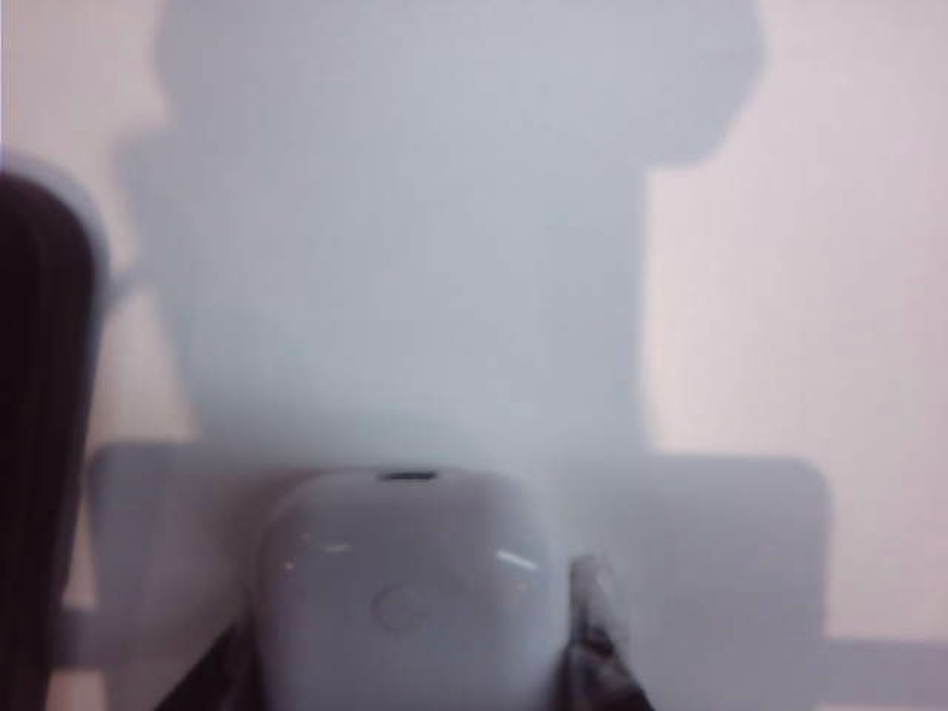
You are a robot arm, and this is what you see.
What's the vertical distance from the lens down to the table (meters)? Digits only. 0.099
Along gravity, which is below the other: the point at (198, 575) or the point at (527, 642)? point at (198, 575)
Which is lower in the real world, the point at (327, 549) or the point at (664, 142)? point at (664, 142)
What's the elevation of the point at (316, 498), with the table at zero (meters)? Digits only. 0.017
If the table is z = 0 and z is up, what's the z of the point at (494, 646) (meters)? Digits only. 0.022
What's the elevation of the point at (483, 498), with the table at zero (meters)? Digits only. 0.016
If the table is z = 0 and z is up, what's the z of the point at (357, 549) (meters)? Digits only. 0.020
